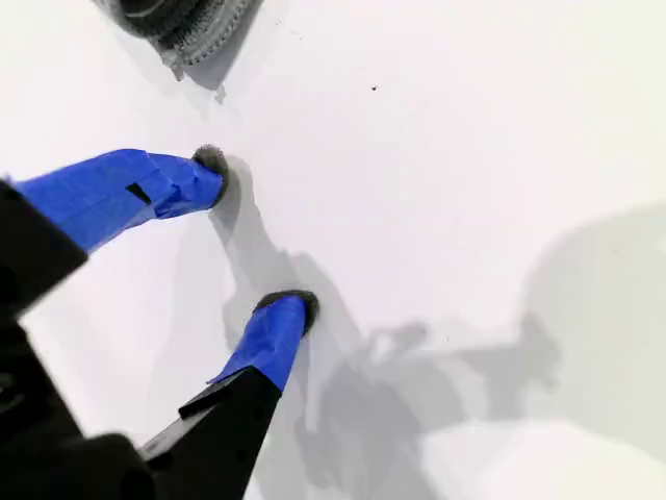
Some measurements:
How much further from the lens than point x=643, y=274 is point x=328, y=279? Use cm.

Roughly 3.8cm

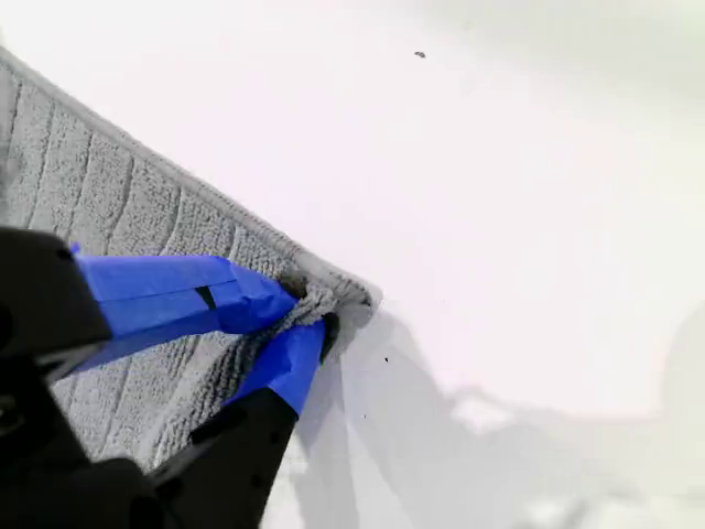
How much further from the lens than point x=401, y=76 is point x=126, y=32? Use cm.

Roughly 3.8cm

